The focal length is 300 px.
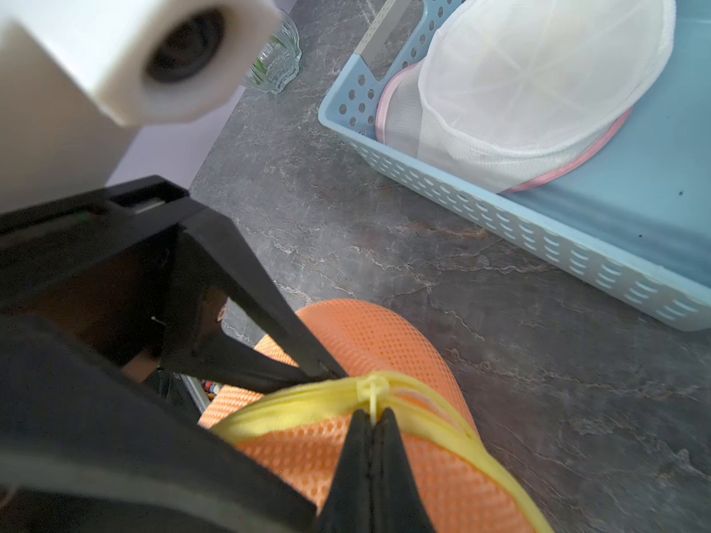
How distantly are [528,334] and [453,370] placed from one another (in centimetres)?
5.7

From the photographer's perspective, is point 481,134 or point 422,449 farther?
point 481,134

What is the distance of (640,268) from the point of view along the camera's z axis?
0.384 feet

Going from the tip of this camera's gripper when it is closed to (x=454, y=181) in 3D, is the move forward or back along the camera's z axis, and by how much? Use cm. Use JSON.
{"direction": "forward", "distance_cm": 7.8}

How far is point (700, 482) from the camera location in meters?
0.147

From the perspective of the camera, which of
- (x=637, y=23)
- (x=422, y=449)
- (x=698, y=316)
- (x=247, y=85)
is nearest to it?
(x=422, y=449)

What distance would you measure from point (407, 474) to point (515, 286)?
18.3cm

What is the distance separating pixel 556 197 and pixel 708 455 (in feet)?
0.518

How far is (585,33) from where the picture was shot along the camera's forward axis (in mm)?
195

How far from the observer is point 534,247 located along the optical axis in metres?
0.193

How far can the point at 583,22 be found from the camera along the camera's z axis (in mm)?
195

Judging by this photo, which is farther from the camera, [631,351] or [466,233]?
[466,233]

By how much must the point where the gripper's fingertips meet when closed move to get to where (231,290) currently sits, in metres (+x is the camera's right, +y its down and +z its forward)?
(-0.047, -0.041, 0.007)

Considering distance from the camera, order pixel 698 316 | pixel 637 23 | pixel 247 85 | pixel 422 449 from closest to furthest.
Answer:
pixel 422 449 < pixel 698 316 < pixel 637 23 < pixel 247 85

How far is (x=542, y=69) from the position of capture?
21.4 cm

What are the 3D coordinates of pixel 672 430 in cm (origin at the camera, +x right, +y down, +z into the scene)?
(17.2, 8.3, 15.6)

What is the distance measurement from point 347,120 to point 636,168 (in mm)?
223

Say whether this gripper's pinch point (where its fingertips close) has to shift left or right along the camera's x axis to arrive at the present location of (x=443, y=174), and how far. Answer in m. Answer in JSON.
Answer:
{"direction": "right", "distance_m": 0.049}

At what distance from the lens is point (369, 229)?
0.301 metres

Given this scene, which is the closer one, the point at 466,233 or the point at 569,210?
the point at 569,210

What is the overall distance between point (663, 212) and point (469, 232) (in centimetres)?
11.9

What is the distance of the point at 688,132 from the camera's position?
0.601 ft

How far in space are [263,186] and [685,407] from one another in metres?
0.442

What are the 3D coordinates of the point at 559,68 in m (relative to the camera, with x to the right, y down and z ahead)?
(0.148, -0.134, 0.206)

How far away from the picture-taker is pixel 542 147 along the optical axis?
19.0cm

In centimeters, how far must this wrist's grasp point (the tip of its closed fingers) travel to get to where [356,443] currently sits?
1.7

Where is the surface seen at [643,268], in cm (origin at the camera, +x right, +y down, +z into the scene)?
(11.8, 0.1, 11.7)
